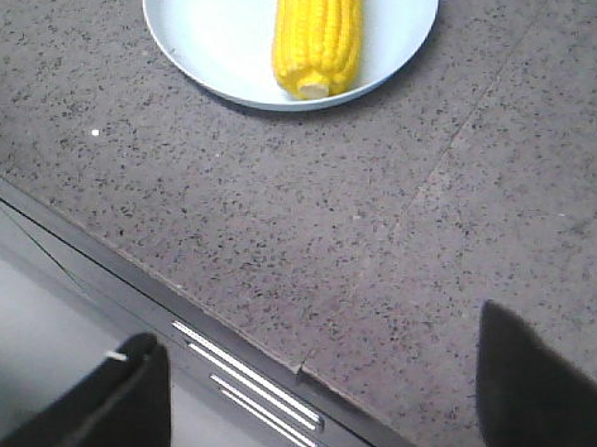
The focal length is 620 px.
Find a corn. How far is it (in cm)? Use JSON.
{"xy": [316, 35], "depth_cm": 34.1}
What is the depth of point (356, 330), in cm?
31.4
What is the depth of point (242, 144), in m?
0.364
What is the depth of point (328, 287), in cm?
32.4
